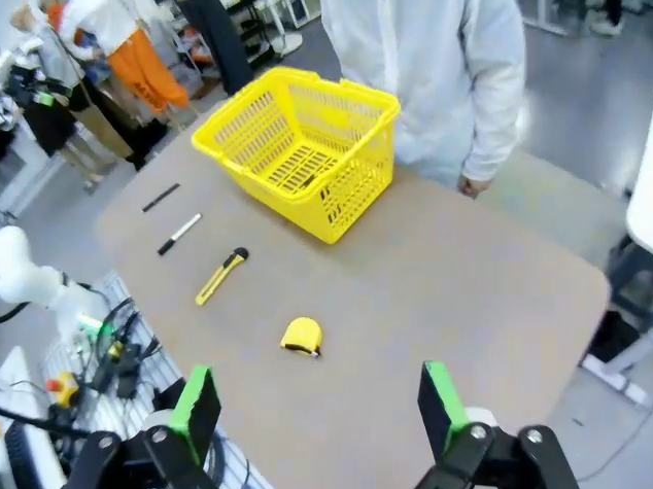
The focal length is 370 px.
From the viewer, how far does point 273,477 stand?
0.490 meters

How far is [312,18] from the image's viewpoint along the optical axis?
10.854ft

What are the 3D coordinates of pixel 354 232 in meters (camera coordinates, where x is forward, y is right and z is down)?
(0.695, 0.053, -0.023)

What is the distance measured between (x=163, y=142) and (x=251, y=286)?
8.687 ft

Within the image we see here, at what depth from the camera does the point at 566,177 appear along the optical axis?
164.2cm

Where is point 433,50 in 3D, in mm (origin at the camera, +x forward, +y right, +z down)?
(548, 176, -322)

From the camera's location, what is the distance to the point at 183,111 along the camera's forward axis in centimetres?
299.6

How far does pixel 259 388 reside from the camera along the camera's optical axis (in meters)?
0.580

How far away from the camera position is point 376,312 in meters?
0.596

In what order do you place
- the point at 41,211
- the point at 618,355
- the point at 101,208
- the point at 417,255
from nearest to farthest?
the point at 417,255 < the point at 618,355 < the point at 101,208 < the point at 41,211

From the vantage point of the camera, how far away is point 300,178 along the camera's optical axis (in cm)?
80.9

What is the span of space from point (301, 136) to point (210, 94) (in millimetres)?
2637

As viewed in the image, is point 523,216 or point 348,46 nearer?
point 348,46

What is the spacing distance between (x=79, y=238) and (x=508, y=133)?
9.737ft

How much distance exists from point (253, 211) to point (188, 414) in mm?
723

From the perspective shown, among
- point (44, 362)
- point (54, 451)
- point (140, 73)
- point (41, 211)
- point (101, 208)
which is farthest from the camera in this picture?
point (41, 211)

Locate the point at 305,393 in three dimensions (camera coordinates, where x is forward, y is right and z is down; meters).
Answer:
(0.554, -0.033, 0.233)

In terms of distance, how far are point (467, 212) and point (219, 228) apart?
51.8cm

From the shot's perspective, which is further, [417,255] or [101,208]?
[101,208]

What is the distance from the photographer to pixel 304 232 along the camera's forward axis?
0.731 meters

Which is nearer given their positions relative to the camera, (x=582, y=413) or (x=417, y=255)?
(x=417, y=255)

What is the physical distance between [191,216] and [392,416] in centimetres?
64.3

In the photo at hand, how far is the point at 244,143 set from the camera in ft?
2.560
